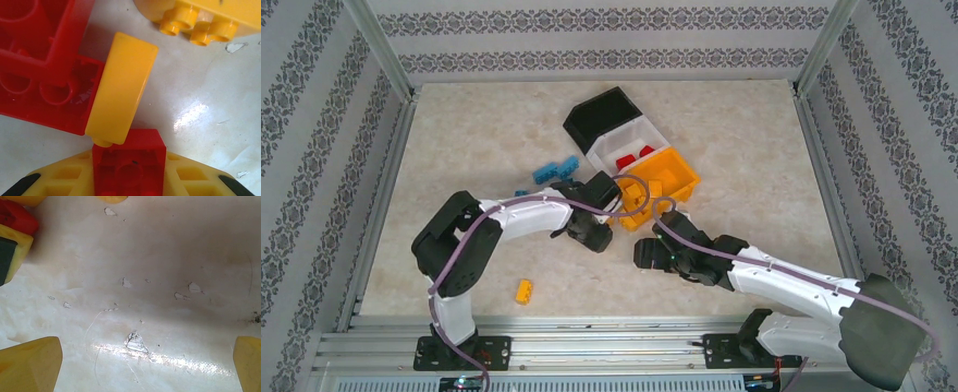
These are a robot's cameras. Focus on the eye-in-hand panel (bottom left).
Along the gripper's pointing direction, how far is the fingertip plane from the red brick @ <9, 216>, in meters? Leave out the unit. 0.089
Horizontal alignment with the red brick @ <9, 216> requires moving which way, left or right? left
